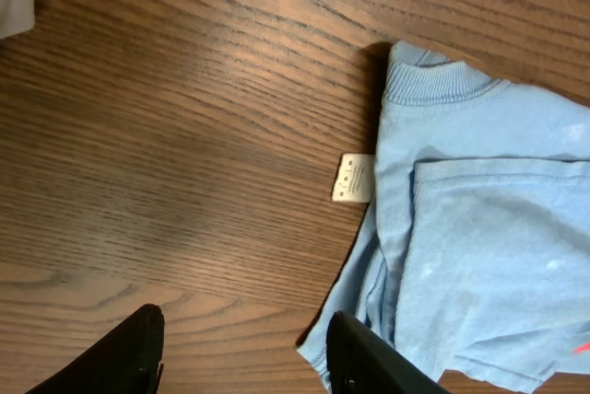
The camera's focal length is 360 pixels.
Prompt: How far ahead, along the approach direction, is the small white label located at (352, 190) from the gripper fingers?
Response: 10.3 centimeters.

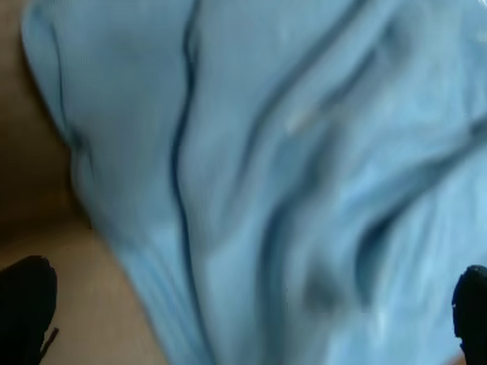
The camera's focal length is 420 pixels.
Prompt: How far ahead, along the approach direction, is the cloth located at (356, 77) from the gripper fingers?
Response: 8.3 centimeters.

